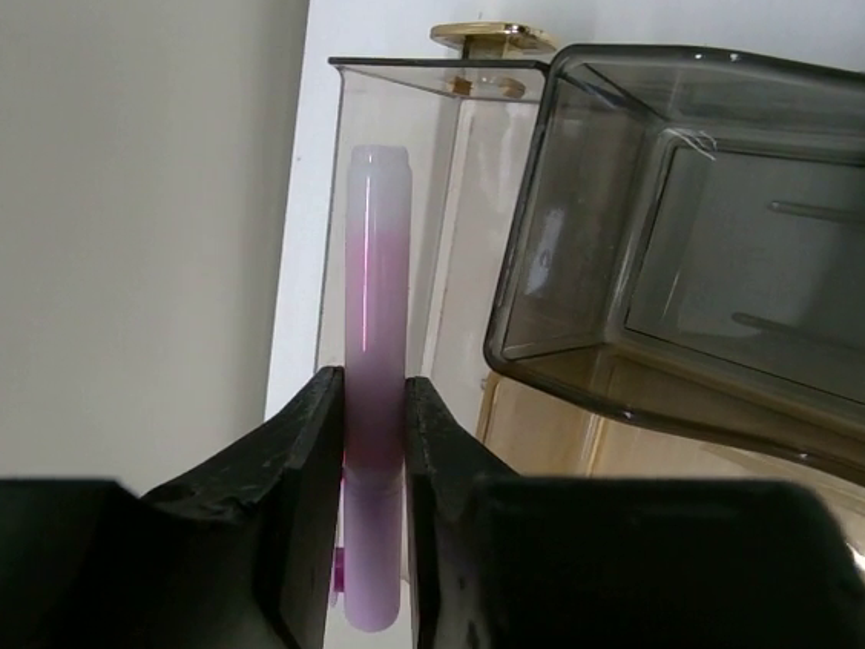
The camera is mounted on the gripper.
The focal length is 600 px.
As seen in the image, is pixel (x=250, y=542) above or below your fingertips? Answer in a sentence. In the image, pixel (x=250, y=542) is below the fingertips.
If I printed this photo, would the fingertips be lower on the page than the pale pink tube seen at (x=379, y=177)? Yes.
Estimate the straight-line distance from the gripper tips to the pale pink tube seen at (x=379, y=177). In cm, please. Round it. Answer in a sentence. Measured at the fingertips, my distance to the pale pink tube seen at (x=379, y=177) is 5 centimetres.
